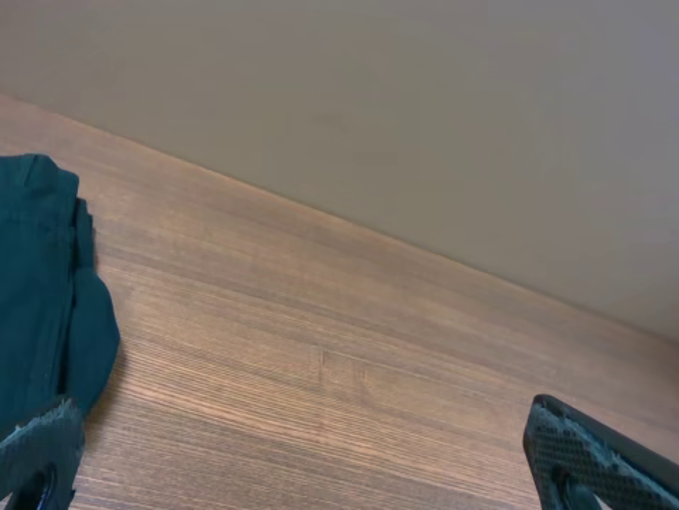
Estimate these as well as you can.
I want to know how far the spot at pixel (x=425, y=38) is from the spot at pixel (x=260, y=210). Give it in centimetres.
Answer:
Close to 26.6 cm.
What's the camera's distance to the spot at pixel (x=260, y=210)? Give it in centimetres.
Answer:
The depth is 55.1 cm.
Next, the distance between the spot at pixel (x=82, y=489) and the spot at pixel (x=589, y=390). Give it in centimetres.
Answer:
Roughly 50.7 cm in a straight line.
